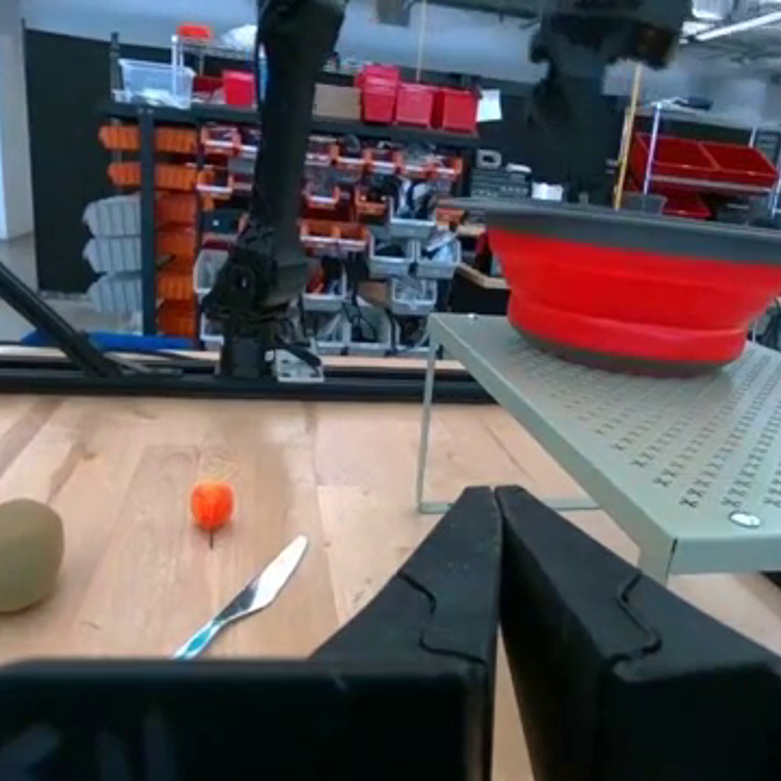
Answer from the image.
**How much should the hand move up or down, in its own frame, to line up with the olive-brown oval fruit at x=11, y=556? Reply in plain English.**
It's 6.0 inches down.

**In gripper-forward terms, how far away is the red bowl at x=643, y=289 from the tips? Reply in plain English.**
Still 9.7 inches.

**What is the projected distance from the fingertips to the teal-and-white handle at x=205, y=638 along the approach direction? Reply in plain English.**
The teal-and-white handle at x=205, y=638 is 7.9 inches ahead.

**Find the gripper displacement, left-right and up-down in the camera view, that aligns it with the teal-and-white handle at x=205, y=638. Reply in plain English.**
Move 4.9 inches left and 7.6 inches down.

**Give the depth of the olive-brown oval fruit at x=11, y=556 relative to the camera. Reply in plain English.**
Its depth is about 14.3 inches.

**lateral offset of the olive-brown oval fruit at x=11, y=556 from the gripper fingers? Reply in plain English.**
8.9 inches left.

